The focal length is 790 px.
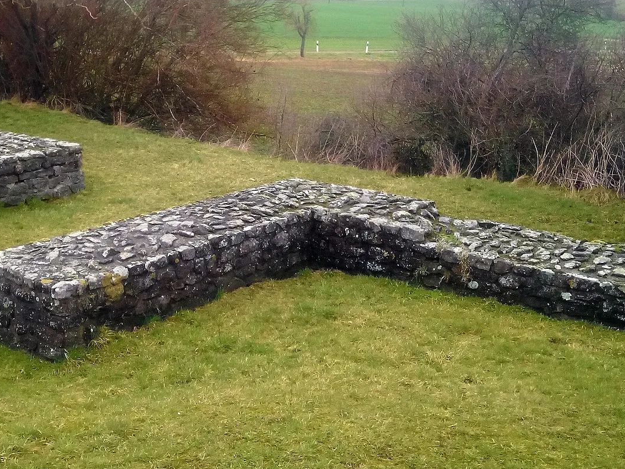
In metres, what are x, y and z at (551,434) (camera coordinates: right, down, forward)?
(1.28, 1.07, 4.55)

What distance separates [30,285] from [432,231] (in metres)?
3.49

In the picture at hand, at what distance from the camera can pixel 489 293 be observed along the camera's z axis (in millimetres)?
6594

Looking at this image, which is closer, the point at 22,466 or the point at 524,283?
the point at 22,466

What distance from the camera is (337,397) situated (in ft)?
15.9

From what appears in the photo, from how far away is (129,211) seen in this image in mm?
9089

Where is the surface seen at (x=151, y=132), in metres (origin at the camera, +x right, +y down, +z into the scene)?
(-3.20, -2.03, 15.43)

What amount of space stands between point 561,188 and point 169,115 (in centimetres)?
871

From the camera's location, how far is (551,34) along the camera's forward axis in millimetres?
16740

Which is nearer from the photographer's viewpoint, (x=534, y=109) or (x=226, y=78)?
(x=534, y=109)

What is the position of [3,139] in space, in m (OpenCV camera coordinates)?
(-4.13, -1.27, 10.16)

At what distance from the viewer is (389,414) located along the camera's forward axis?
462 centimetres

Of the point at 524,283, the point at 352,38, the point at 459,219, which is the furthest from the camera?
the point at 352,38

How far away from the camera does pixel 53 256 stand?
5655 millimetres

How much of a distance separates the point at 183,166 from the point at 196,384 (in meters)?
7.09

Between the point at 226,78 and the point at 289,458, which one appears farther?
the point at 226,78

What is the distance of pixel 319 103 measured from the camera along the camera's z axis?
21842mm

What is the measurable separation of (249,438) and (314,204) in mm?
3564

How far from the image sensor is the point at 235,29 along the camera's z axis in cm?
1780

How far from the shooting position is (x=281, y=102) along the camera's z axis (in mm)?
19152

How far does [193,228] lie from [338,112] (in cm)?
1224

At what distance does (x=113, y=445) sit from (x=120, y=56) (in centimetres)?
1338

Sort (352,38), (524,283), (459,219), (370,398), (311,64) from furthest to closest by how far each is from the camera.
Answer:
1. (352,38)
2. (311,64)
3. (459,219)
4. (524,283)
5. (370,398)
